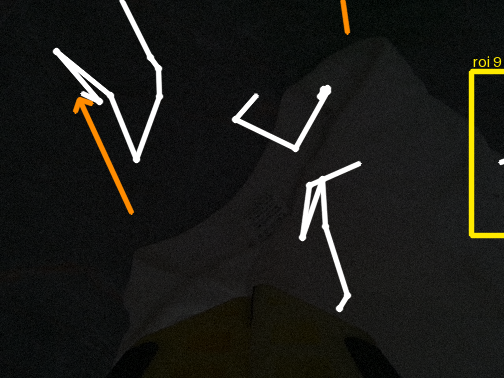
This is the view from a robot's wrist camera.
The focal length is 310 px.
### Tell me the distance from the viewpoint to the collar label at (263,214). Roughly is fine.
19 cm

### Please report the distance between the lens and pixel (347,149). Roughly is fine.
17 cm

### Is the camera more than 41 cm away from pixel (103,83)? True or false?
false

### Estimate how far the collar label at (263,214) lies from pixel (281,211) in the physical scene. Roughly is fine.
1 cm

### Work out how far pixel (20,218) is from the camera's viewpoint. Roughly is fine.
20 cm

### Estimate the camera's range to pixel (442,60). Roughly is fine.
19 cm

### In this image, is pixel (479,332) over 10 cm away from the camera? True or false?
true

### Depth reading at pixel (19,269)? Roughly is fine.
20 cm

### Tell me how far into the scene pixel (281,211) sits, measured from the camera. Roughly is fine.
19 cm

